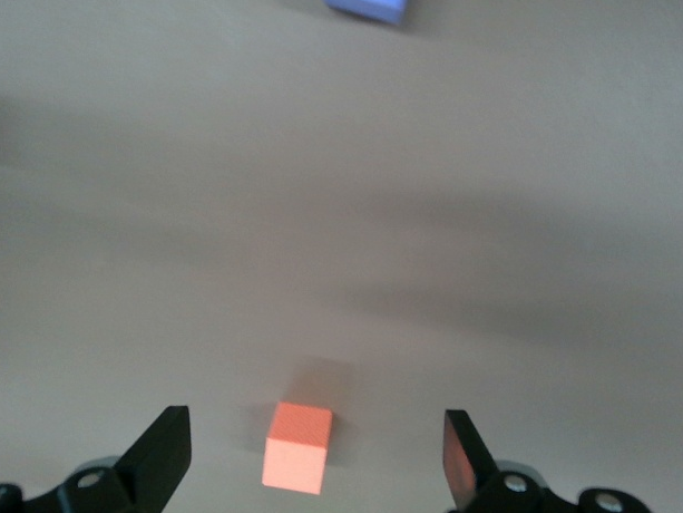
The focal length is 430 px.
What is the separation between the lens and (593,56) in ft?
1.128

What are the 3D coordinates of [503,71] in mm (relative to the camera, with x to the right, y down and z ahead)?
(133, -152, 352)

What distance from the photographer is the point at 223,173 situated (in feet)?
1.300

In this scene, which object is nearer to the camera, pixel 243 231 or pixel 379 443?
pixel 243 231

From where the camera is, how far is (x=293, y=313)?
443 millimetres

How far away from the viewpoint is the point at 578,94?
354 millimetres

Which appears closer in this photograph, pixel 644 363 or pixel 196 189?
pixel 196 189

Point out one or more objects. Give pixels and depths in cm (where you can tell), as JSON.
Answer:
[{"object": "orange block", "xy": [298, 462], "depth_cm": 43.7}, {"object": "purple block", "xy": [369, 3]}]

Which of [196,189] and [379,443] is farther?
[379,443]

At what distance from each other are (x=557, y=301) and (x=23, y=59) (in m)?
0.532

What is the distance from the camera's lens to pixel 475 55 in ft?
1.147

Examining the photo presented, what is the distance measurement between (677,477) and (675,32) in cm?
47.6

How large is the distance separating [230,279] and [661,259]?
41.6 cm

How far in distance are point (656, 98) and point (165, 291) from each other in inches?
18.96

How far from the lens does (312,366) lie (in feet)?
1.523

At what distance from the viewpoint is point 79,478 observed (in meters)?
0.106

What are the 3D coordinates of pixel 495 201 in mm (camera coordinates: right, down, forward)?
(140, -50, 390)

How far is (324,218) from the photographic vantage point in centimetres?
40.5
